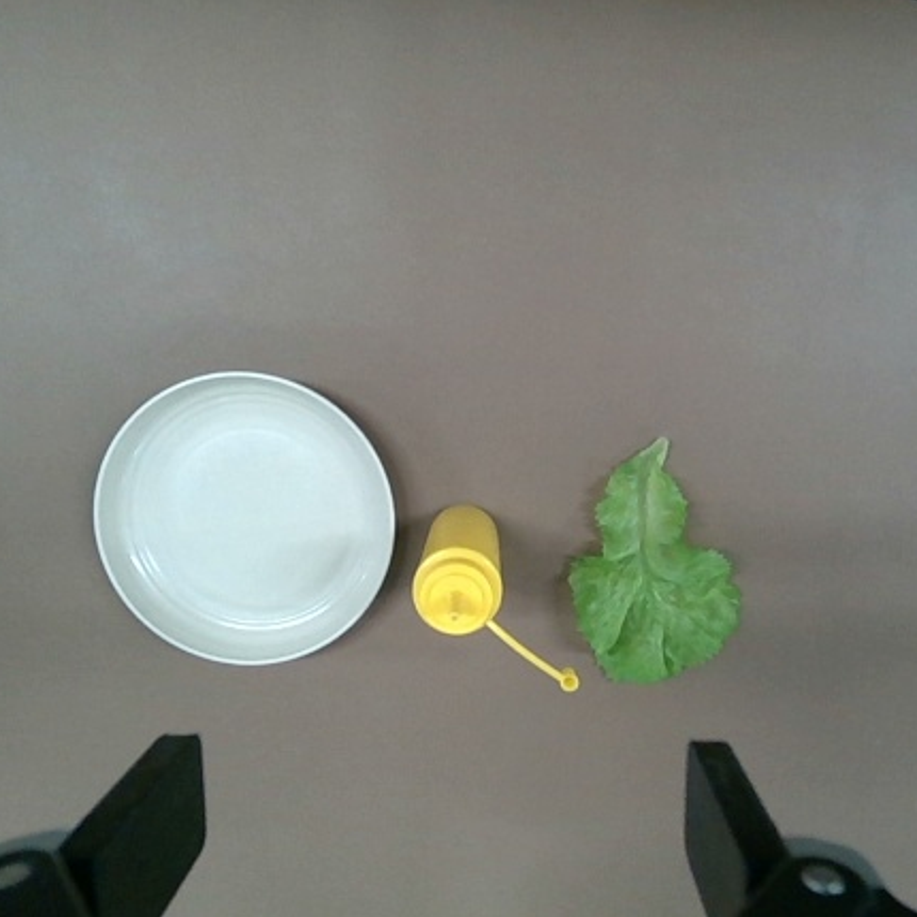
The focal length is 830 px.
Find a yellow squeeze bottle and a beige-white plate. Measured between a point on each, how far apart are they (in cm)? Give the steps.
Yellow squeeze bottle: at (457, 570), depth ~ 43.1 cm
Beige-white plate: at (246, 519), depth ~ 56.3 cm
Difference across the image ~ 15.3 cm
Depth difference = 56.3 - 43.1 = 13.2 cm
Straight-line distance = sqrt(difference across the image**2 + depth difference**2) = sqrt(15.3**2 + 13.2**2) = 20.2 cm
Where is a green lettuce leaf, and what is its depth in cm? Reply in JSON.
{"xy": [653, 585], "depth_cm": 57.2}
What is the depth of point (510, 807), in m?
0.60
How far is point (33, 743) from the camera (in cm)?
58.7
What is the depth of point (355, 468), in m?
0.55
